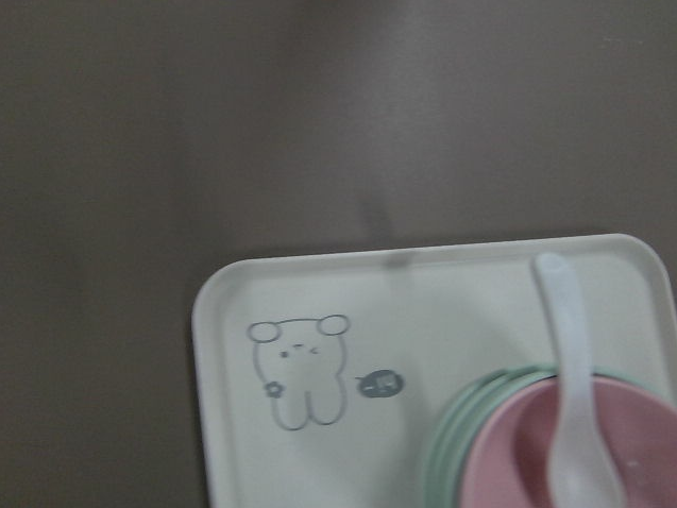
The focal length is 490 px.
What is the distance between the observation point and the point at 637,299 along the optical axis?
0.340m

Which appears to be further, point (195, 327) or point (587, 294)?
point (587, 294)

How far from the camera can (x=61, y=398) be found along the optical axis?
0.269 metres

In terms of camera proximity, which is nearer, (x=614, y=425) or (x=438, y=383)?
(x=614, y=425)

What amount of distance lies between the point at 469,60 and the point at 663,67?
16.3 centimetres

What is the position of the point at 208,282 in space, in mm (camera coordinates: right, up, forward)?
(-76, -17, 291)

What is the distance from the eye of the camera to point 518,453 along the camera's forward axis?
10.32 inches

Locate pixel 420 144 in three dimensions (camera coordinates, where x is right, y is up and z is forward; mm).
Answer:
(55, 74, 334)

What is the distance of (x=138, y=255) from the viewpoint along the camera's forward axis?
0.290m

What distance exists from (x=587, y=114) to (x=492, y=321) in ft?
0.571

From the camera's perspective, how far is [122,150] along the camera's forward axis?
299mm

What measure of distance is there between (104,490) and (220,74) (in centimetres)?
25.3

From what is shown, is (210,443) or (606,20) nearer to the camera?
(210,443)

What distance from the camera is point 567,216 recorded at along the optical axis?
34.4cm

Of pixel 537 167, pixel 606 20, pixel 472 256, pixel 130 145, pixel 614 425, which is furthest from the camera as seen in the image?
pixel 606 20

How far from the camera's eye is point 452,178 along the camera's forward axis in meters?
0.334

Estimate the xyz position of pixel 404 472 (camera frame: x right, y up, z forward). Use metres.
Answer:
(0.039, -0.129, 0.291)

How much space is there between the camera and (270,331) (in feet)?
0.961

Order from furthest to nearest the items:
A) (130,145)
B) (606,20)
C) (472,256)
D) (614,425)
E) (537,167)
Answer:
(606,20)
(537,167)
(472,256)
(130,145)
(614,425)

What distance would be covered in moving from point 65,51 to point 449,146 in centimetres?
25.1

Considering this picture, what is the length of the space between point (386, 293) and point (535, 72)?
20.1 cm

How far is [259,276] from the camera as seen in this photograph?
11.69 inches

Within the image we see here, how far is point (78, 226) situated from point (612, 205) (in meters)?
0.353
